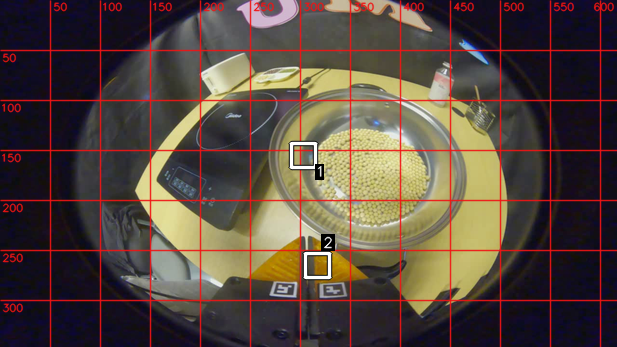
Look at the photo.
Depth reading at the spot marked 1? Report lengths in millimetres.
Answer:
In camera coordinates, the spot marked 1 has a depth of 223 mm.
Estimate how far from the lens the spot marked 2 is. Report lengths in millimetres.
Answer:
Seen from the camera, the spot marked 2 lies at a depth of 91 mm.
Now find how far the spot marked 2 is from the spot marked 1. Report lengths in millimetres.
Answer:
The vector from the spot marked 1 to the spot marked 2 has a length of 170 mm.
